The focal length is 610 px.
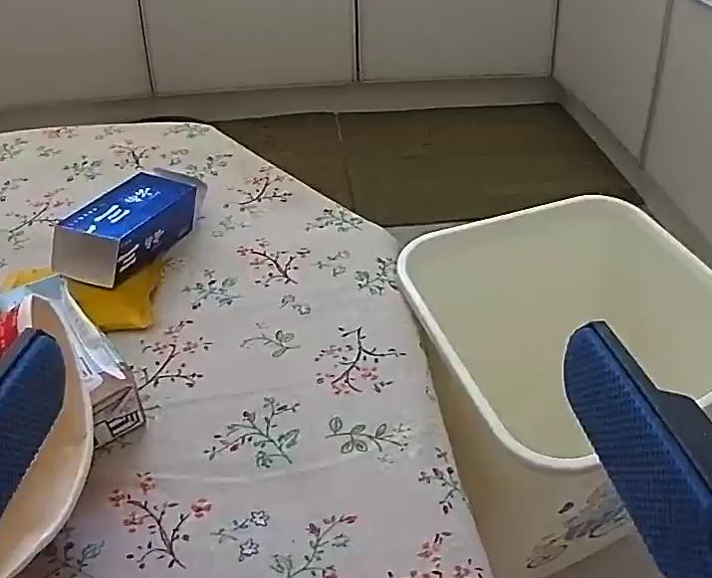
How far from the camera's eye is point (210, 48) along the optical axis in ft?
3.522

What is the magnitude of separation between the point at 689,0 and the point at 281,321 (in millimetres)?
679

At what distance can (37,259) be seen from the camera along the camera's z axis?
0.446 metres

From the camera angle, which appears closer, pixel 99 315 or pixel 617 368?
pixel 617 368

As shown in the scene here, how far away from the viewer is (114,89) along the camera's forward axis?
3.637ft

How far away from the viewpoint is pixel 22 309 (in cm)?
27.3

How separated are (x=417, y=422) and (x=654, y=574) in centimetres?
36.7

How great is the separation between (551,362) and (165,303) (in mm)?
382

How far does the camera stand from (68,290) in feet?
1.217

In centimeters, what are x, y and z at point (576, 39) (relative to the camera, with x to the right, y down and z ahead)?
(42.3, -45.0, 103.5)

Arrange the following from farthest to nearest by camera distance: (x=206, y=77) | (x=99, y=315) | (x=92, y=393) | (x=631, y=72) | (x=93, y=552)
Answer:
(x=206, y=77) > (x=631, y=72) > (x=99, y=315) > (x=92, y=393) > (x=93, y=552)

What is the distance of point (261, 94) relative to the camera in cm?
116.7

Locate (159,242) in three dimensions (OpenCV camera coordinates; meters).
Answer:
(-0.145, -0.032, 0.440)

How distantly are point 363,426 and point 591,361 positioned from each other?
0.248m

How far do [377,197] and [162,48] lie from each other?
50.8cm

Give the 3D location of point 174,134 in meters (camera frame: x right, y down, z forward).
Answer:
(-0.187, -0.155, 0.599)

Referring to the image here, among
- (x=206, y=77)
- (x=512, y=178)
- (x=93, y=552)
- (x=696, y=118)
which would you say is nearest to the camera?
(x=93, y=552)

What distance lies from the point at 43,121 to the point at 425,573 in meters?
1.218

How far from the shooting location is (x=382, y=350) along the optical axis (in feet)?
1.257

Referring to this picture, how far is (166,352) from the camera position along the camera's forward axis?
0.382 m

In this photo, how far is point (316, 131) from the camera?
117.4 centimetres

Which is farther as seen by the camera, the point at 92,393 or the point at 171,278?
the point at 171,278

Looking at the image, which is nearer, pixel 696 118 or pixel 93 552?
pixel 93 552
